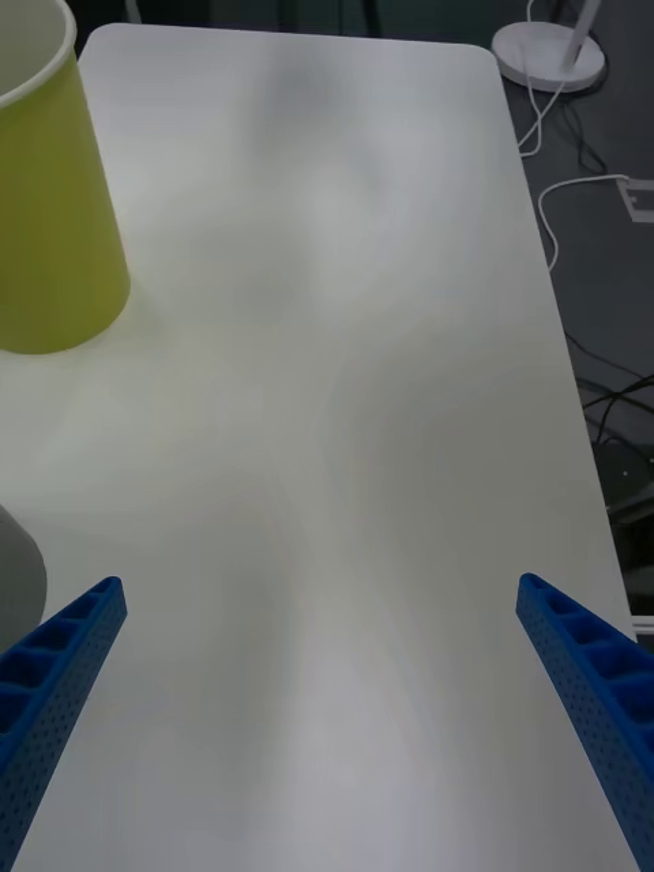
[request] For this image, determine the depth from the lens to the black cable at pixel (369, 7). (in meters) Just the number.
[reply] 2.444
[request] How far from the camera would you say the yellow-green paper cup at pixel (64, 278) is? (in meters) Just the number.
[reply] 0.451
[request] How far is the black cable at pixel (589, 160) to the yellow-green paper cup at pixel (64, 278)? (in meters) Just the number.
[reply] 2.331
